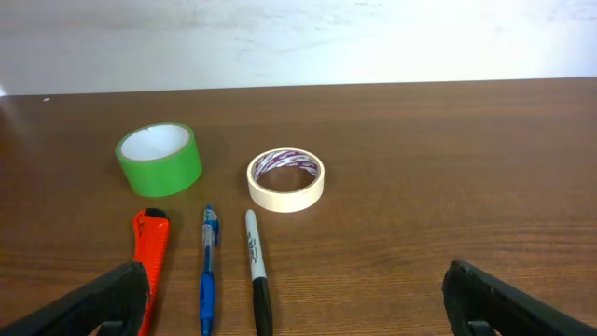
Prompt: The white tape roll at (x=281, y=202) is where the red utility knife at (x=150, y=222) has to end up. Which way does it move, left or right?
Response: right

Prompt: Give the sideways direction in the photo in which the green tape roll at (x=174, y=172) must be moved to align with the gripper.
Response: right

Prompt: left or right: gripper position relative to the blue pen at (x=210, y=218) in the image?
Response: right

